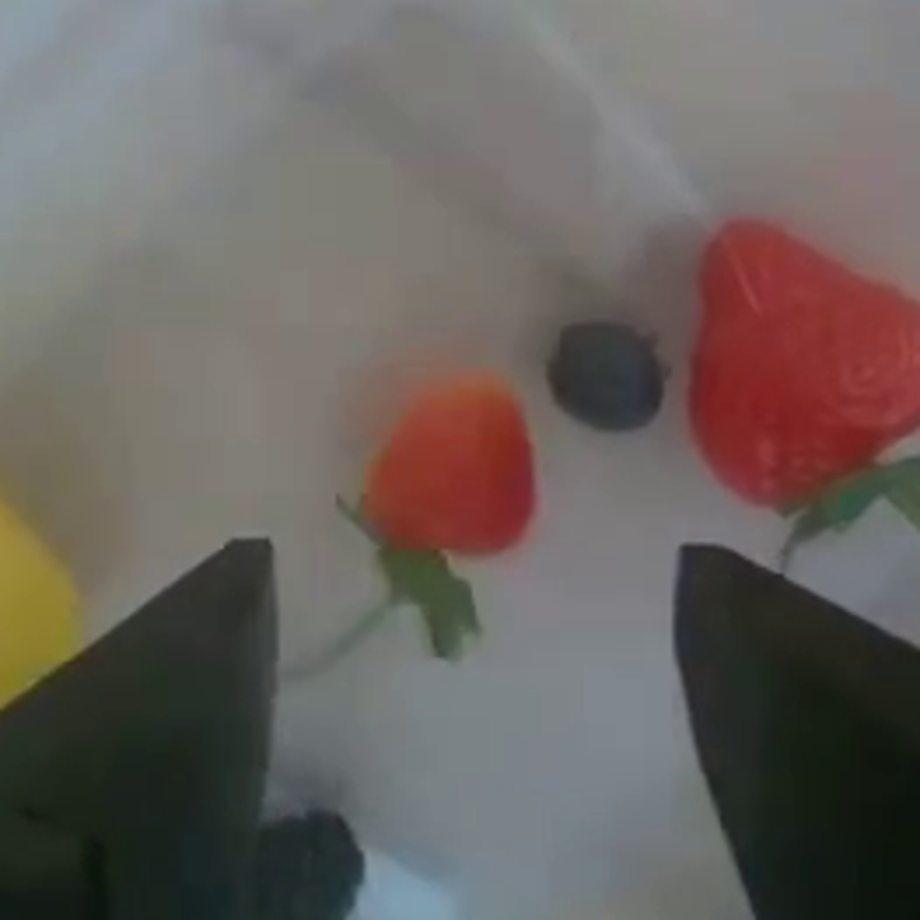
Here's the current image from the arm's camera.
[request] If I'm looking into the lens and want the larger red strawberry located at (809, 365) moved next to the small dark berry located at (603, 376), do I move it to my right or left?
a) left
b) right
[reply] b
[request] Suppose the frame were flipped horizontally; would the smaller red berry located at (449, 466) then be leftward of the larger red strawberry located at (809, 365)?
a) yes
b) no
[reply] b
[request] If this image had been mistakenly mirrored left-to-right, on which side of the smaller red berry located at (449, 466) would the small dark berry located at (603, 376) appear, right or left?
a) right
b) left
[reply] b
